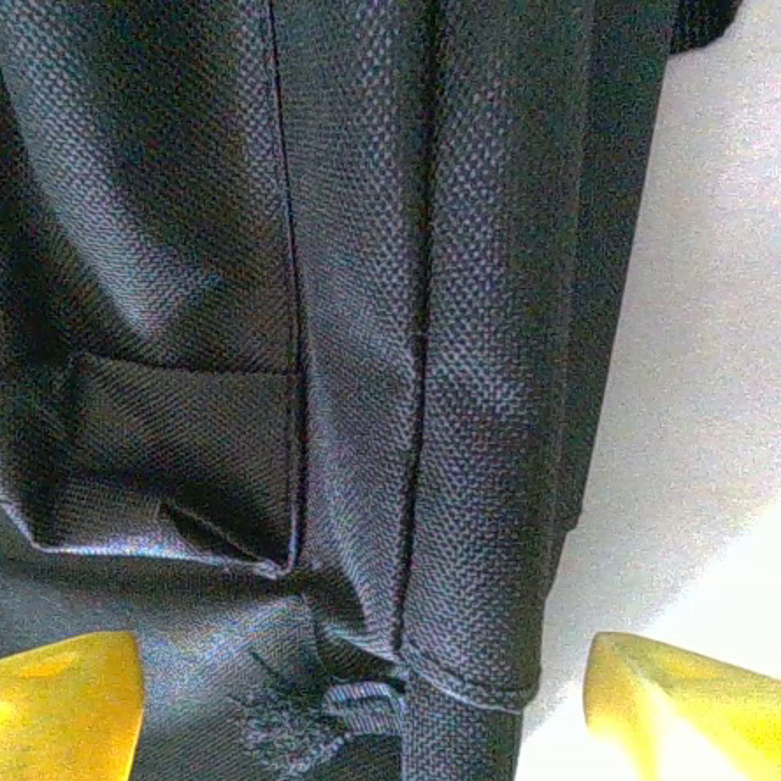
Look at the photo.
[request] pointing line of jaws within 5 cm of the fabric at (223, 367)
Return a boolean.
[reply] True
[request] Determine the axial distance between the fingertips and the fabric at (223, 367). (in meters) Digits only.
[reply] 0.060
